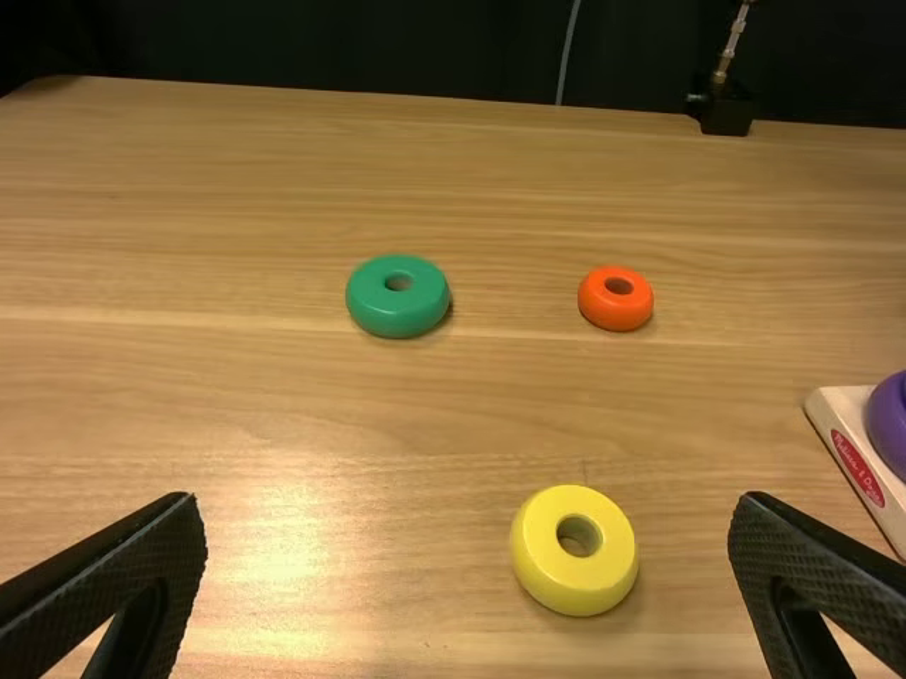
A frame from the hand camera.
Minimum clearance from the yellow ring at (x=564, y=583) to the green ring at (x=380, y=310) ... 12 centimetres
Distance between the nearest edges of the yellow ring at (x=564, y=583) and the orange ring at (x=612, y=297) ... 12 centimetres
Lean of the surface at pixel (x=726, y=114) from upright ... 4°
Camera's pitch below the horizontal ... 44°
